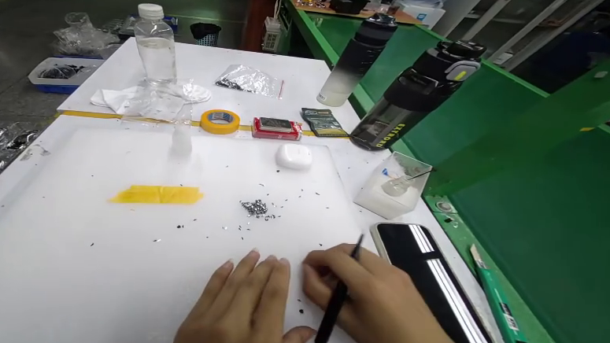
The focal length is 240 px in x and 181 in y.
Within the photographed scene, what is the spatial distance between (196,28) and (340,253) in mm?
2375

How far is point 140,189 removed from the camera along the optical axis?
0.273 metres

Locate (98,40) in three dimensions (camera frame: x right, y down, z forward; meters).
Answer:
(-1.570, -1.348, 1.470)

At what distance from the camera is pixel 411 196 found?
0.389 meters

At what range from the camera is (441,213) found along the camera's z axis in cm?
43.8

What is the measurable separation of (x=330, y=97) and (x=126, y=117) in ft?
1.415

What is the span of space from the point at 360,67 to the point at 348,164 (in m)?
0.267

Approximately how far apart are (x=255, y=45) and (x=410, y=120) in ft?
5.531

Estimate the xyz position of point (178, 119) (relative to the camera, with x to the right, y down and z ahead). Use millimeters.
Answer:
(-230, -127, 403)

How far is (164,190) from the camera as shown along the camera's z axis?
0.283m

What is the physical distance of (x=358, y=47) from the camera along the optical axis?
0.477 metres

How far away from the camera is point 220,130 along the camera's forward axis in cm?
41.2

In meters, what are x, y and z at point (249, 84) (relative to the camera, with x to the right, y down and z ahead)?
(-0.129, -0.272, 0.547)

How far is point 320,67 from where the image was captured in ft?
2.409

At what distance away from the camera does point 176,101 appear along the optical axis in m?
0.434

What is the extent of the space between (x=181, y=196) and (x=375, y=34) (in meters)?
0.485

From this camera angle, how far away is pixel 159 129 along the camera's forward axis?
36.6 centimetres
